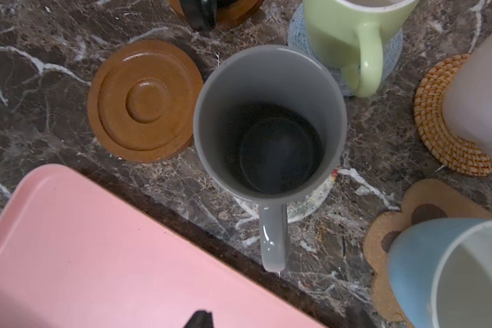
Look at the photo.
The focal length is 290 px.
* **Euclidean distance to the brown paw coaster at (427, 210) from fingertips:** 20.8 cm.
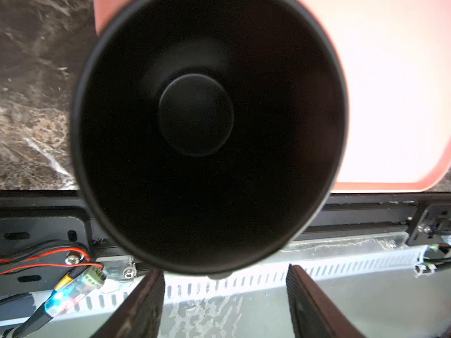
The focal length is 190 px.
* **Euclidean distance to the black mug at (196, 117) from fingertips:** 10.0 cm.
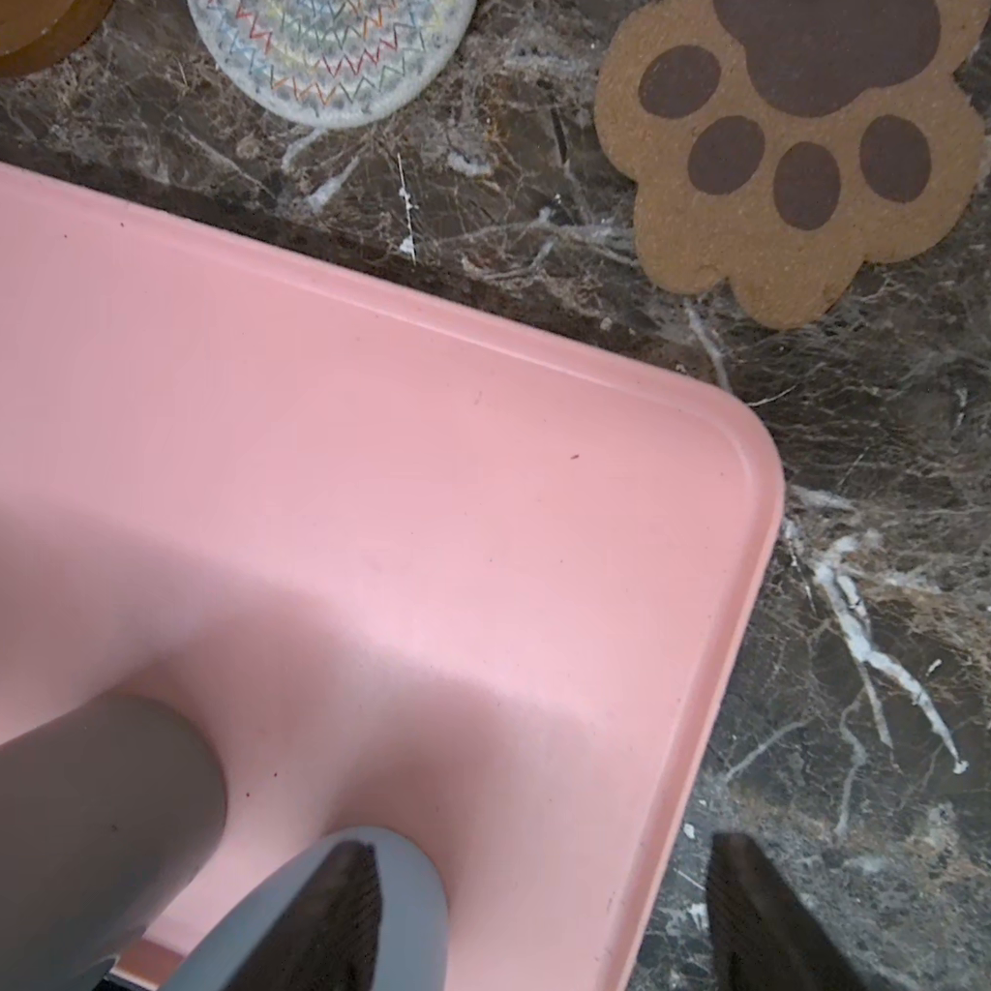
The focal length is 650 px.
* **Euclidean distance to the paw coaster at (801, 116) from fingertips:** 20.8 cm.
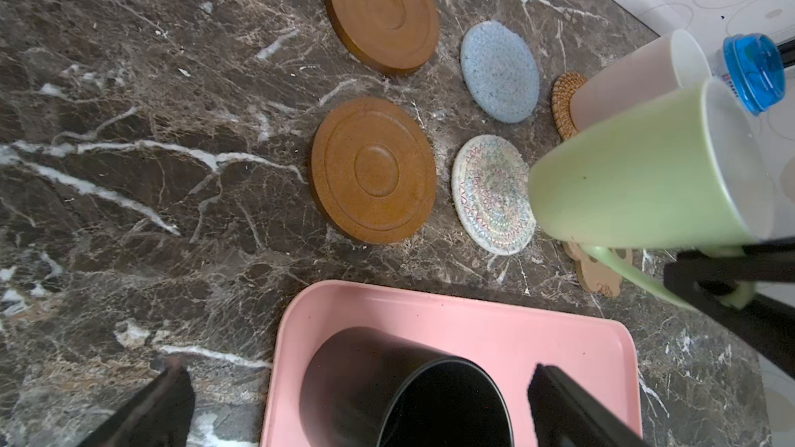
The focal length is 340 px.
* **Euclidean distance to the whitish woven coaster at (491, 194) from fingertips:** 25.7 cm.
